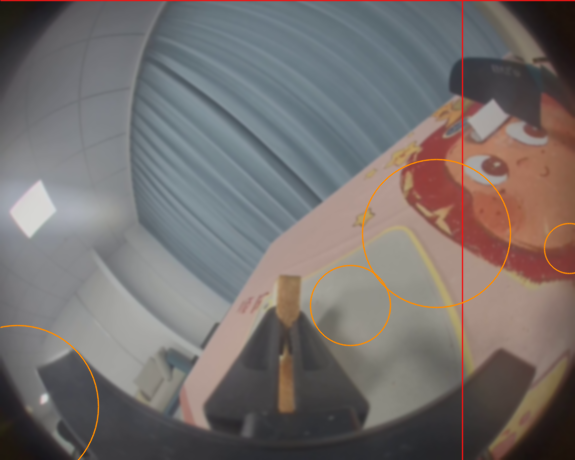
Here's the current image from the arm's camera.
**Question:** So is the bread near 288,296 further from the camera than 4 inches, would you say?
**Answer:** Nope

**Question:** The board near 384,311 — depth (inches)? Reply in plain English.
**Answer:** It's 3.6 inches away.

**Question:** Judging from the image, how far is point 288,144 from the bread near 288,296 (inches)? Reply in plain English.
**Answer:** 36.9 inches

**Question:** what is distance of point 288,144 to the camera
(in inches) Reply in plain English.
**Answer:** Close to 33.3 inches.

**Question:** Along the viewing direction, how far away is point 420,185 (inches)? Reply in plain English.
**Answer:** The camera is 5.8 inches from point 420,185.

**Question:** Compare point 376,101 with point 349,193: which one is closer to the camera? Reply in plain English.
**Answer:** Should be point 349,193.

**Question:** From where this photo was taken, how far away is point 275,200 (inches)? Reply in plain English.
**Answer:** I'd estimate 43.3 inches.

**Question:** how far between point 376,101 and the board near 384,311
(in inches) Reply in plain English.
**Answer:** That's roughly 35.3 inches.

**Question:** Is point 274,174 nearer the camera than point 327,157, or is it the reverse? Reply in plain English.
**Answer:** Point 327,157 is nearer the lens.

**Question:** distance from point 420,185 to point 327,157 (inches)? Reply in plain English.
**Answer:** Somewhere around 29.7 inches.

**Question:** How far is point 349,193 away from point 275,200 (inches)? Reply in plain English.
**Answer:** Around 32.2 inches.

